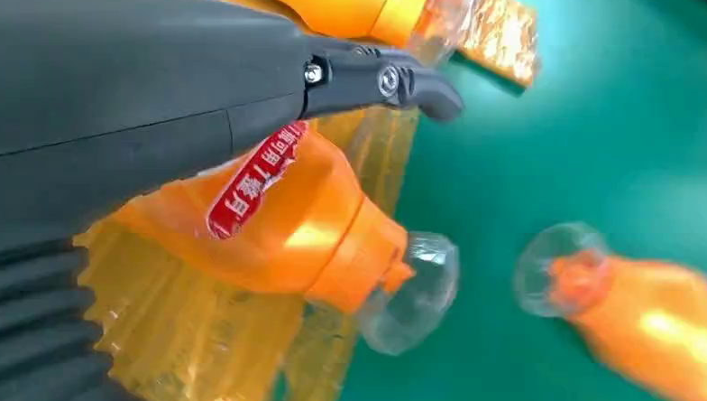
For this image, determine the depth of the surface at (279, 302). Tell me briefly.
About 200 mm from the camera.
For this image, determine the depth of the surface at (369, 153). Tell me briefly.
About 233 mm from the camera.
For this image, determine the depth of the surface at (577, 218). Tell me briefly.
About 278 mm from the camera.
